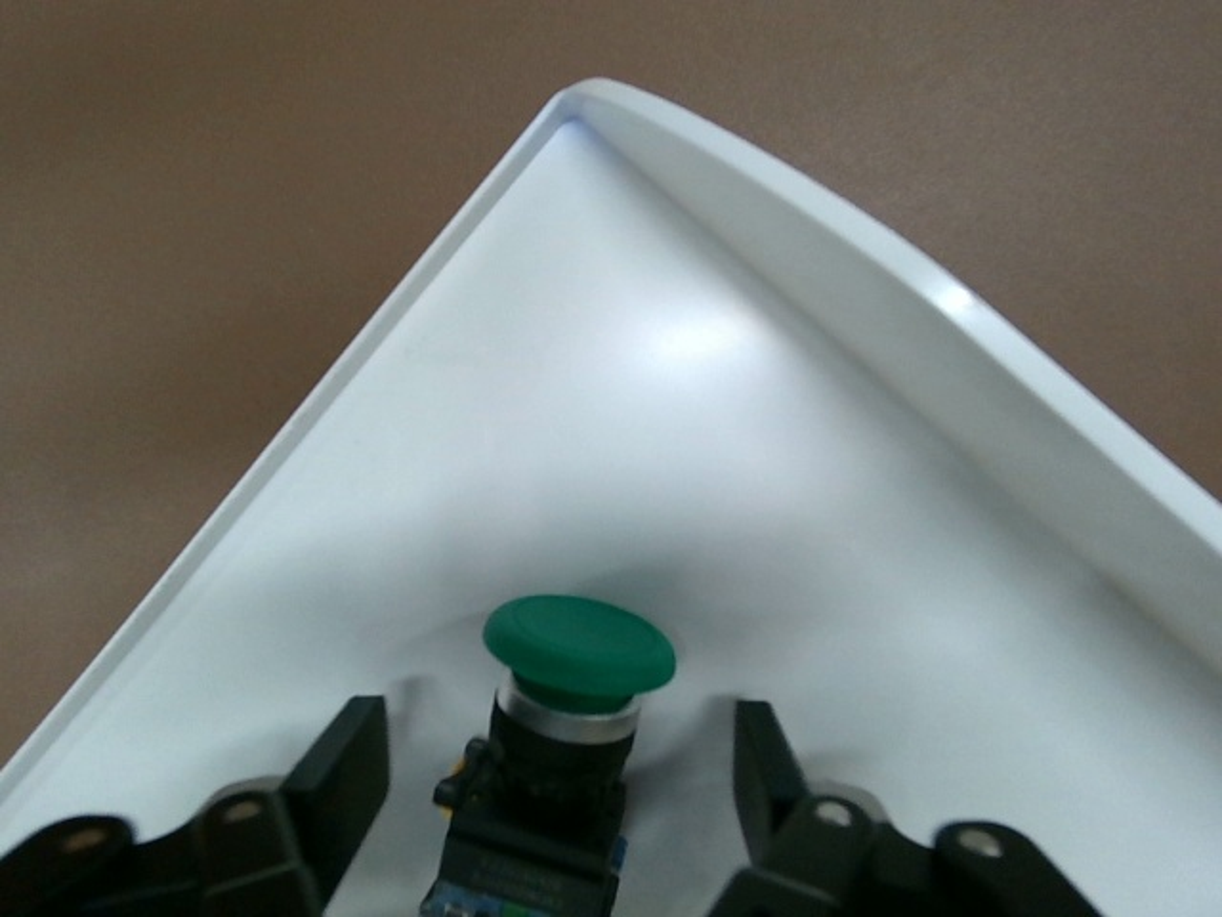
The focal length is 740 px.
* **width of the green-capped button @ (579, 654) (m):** 0.036
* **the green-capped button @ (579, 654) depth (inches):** 5.6
